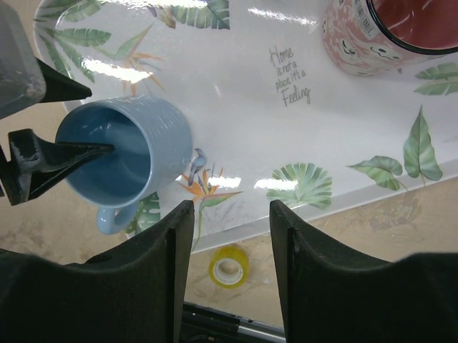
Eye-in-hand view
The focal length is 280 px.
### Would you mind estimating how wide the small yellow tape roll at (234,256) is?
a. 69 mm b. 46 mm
b

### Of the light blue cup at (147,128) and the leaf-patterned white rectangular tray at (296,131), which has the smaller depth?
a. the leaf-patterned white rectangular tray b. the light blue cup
b

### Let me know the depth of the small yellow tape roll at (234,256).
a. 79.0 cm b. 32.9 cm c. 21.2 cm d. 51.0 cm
b

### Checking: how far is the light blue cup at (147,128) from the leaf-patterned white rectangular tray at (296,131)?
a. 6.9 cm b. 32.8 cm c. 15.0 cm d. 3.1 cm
c

